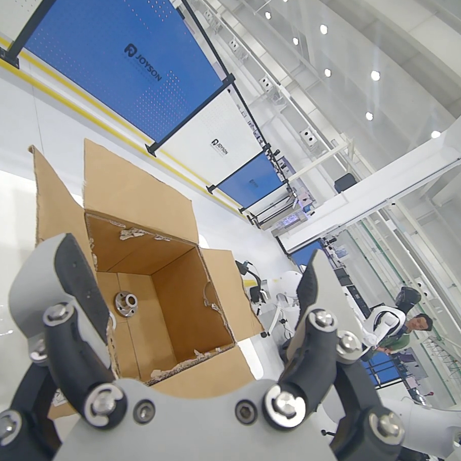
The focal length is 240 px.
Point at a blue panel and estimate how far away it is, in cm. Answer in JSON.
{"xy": [120, 60], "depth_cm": 186.0}
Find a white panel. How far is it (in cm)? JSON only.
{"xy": [215, 140], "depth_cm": 297.0}
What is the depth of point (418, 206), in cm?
541.0
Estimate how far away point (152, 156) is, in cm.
276.8
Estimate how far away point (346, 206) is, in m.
5.038
